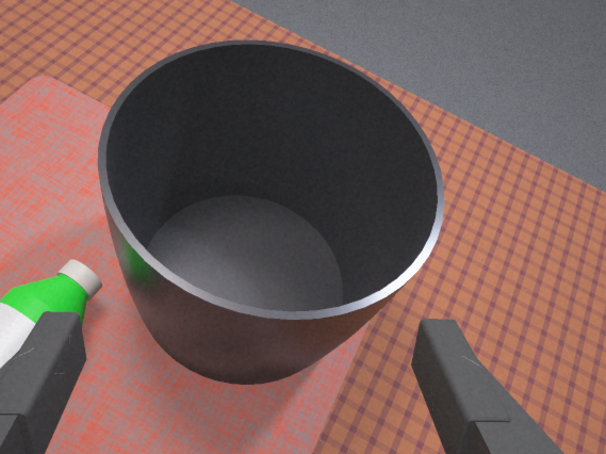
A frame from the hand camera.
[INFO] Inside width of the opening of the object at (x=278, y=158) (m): 0.19
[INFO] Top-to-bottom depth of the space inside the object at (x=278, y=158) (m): 0.15
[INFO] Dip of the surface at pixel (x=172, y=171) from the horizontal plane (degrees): 84
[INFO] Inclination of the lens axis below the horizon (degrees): 55
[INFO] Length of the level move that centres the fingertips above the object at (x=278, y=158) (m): 0.15
